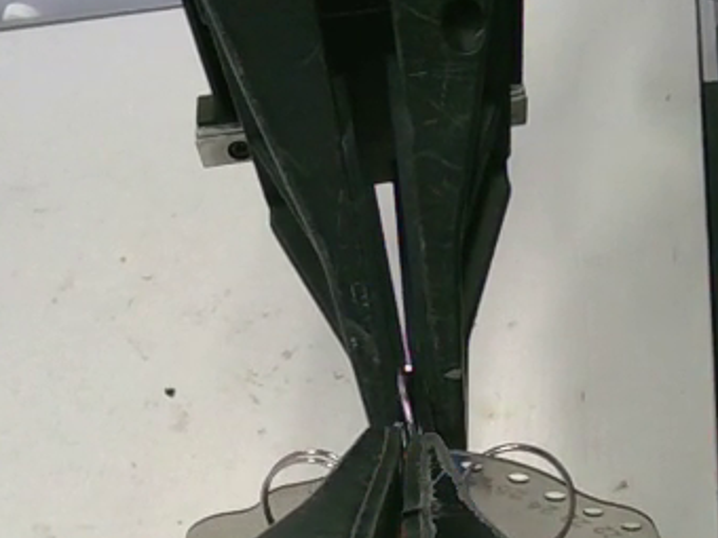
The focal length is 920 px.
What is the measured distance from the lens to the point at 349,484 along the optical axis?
0.114 metres

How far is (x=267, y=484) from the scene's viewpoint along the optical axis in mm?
409

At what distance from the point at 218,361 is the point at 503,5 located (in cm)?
33.7

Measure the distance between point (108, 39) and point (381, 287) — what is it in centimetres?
68.5

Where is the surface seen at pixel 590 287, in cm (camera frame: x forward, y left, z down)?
(44.3, -11.4, 0.9)

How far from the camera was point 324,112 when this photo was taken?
168 mm

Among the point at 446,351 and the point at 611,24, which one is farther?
the point at 611,24

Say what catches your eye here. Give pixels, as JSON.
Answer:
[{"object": "keyring", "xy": [556, 507]}]

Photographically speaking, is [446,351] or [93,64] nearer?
[446,351]

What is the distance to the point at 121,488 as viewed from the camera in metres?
0.432

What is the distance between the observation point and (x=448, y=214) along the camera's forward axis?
0.169 meters

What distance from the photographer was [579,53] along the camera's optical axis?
0.594 metres

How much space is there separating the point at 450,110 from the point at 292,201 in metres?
0.035

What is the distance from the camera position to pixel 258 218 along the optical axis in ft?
1.836

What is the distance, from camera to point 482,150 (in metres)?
0.175

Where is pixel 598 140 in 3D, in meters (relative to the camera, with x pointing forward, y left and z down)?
(0.526, -0.139, -0.074)

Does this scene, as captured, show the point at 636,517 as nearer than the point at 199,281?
Yes

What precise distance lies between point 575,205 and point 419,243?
1.105ft
